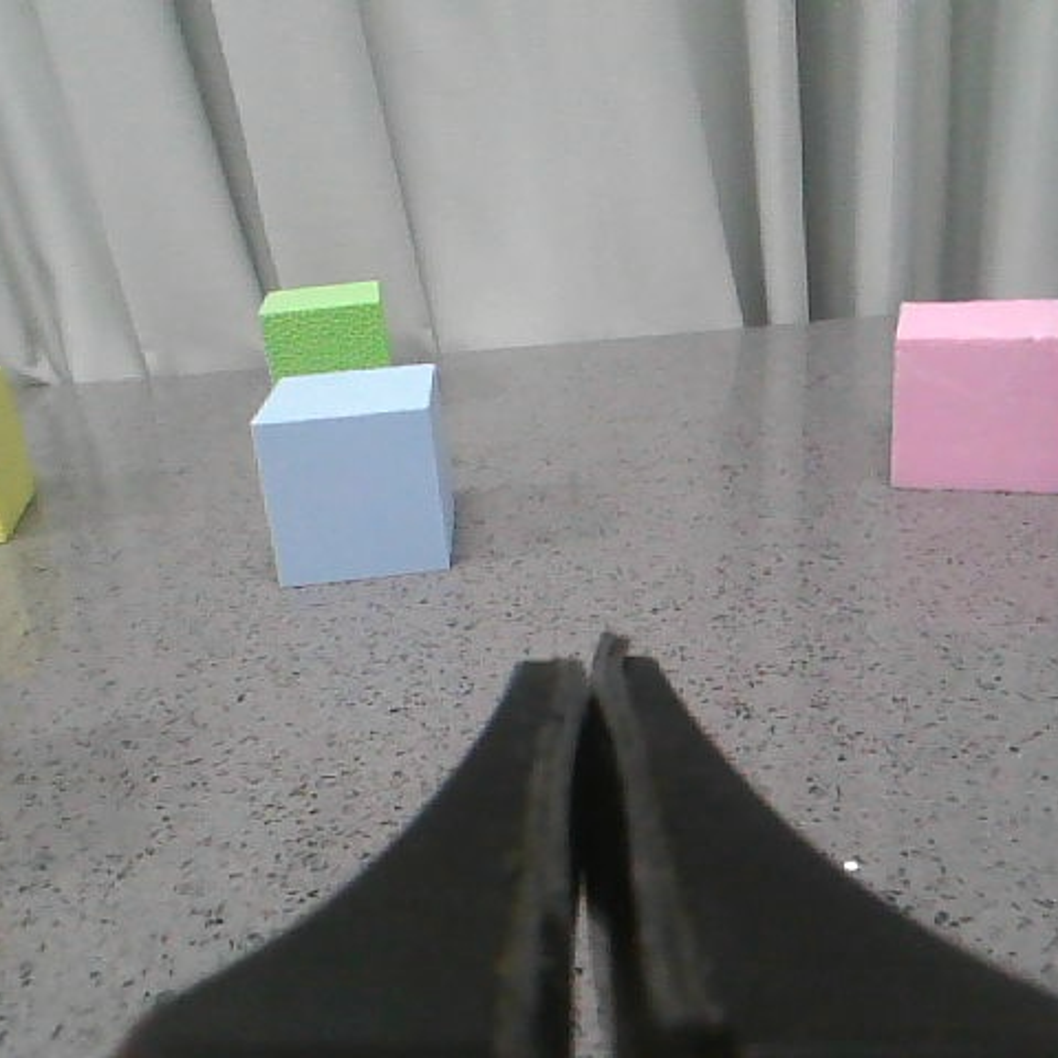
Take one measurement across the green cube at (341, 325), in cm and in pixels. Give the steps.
True size ~ 6.0 cm
Edge pixels: (265, 336), (385, 320)
Apparent size = sqrt((385 - 265)**2 + (336 - 320)**2) = 121 px
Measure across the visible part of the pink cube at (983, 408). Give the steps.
True size ~ 7.6 cm
Edge pixels: (981, 488), (988, 301)
Apparent size = sqrt((988 - 981)**2 + (488 - 301)**2) = 187 px
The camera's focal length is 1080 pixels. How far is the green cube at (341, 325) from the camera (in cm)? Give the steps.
Depth = focal length * true size / apparent size = 1080 * 6.0 / 121 = 53.6 cm
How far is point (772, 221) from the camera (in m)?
0.678
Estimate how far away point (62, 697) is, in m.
0.325
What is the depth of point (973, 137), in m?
0.691
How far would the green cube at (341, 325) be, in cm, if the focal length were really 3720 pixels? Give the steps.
Depth = focal length * true size / apparent size = 3720 * 6.0 / 121 = 184.5 cm
